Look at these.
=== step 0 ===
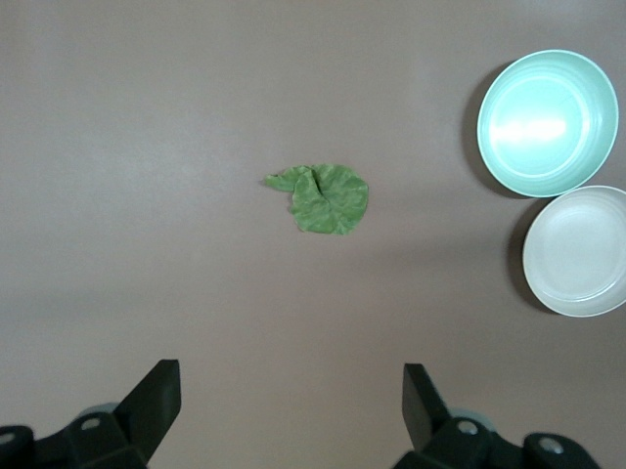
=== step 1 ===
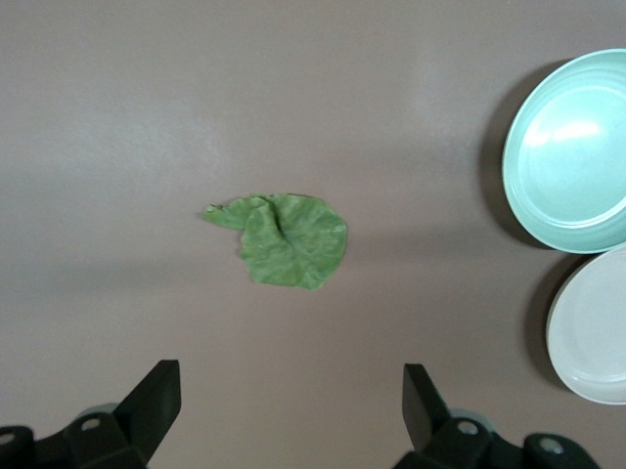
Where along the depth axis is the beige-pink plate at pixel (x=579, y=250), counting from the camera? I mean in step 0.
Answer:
22.3 inches
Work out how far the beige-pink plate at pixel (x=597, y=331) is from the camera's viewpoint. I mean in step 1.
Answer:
17.1 inches
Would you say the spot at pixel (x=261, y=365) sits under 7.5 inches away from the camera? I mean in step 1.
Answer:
No
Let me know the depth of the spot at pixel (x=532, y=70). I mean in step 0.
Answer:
20.5 inches
